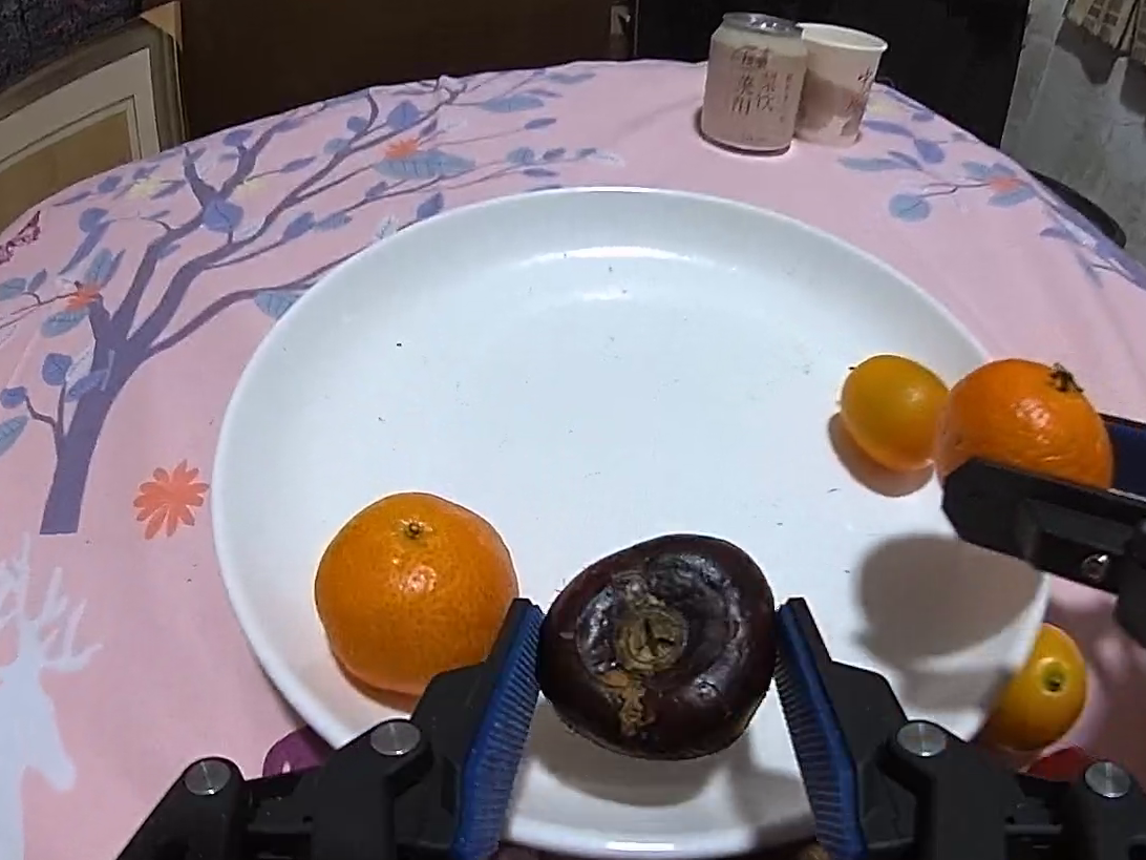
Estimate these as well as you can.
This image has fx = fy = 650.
Width of the dark wrinkled fruit at pixel (656,658) please.
1. 4.1 centimeters
2. 6.7 centimeters
3. 10.9 centimeters
1. 4.1 centimeters
distance from the small orange at pixel (1018,413) to the dark wrinkled fruit at pixel (656,658)?
1. 5.0 centimeters
2. 8.8 centimeters
2. 8.8 centimeters
Find the distance between the dark wrinkled fruit at pixel (656,658) and the camera.
1. 5.1 centimeters
2. 10.5 centimeters
3. 2.5 centimeters
2. 10.5 centimeters
